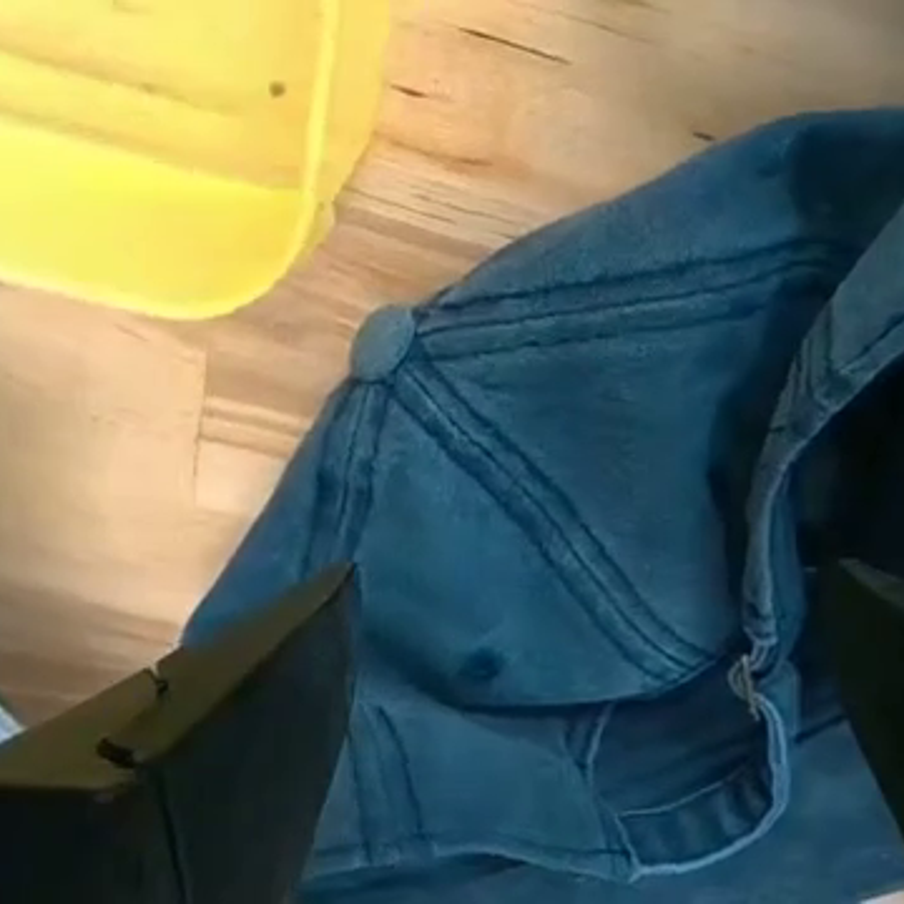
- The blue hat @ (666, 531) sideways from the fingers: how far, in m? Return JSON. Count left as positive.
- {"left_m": -0.018}
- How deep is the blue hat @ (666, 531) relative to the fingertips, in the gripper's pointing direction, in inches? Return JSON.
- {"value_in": 2.1}
